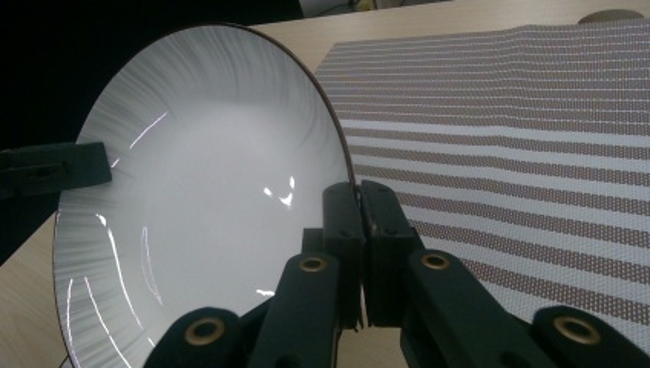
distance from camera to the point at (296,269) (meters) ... 0.07
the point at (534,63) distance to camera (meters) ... 0.31
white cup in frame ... False
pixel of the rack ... No rack in this image
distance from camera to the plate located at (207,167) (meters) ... 0.18
